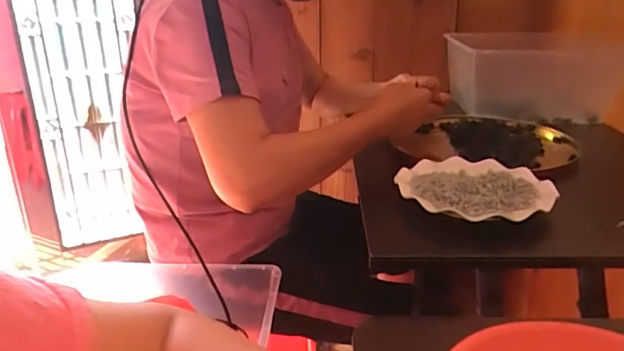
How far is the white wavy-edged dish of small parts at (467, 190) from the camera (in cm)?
63.0
